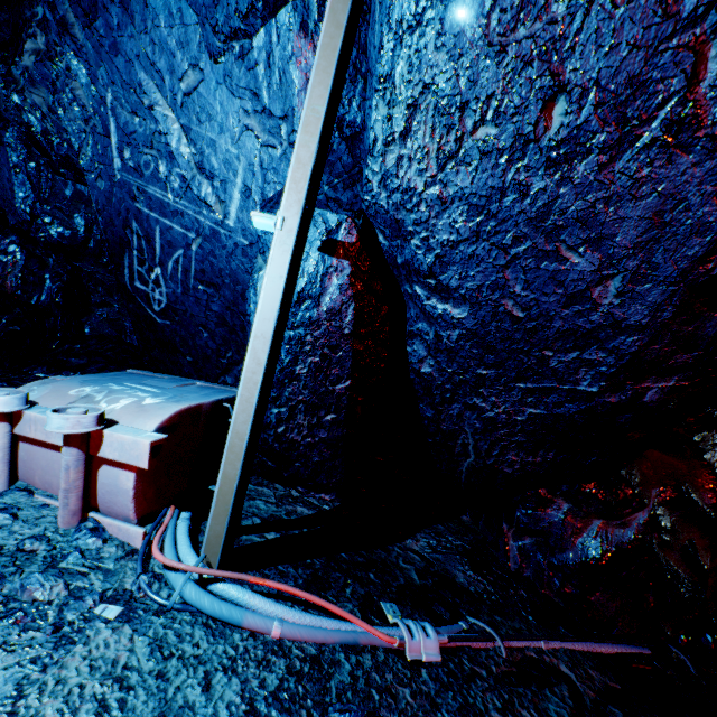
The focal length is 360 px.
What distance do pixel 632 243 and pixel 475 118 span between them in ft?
2.50

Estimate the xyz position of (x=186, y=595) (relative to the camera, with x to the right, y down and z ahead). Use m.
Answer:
(-0.82, 1.13, 1.71)

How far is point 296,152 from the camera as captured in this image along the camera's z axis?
5.79 feet

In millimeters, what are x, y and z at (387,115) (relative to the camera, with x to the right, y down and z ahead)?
(120, -1022, 1511)

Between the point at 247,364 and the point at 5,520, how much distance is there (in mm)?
1642

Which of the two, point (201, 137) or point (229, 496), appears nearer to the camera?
point (229, 496)

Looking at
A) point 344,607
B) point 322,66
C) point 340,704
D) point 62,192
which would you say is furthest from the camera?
point 62,192

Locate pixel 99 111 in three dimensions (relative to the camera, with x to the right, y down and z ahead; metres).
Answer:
(-2.14, -2.03, 2.95)

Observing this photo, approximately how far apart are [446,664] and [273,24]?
12.0ft

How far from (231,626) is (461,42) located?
2553mm

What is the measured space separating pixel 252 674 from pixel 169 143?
3.48 m

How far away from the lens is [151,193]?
3146 mm

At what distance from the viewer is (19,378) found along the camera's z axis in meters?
3.54

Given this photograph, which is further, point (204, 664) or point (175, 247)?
point (175, 247)

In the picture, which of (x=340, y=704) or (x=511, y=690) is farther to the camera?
(x=511, y=690)

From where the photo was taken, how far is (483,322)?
194cm

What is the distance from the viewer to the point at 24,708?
1.16 meters

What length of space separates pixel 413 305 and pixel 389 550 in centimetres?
191

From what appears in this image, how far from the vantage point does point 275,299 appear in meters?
1.83

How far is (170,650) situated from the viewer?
148 centimetres

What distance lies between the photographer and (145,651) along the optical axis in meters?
1.45

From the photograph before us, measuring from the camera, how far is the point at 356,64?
2.24 metres

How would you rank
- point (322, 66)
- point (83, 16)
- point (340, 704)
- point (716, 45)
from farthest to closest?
point (83, 16), point (322, 66), point (340, 704), point (716, 45)
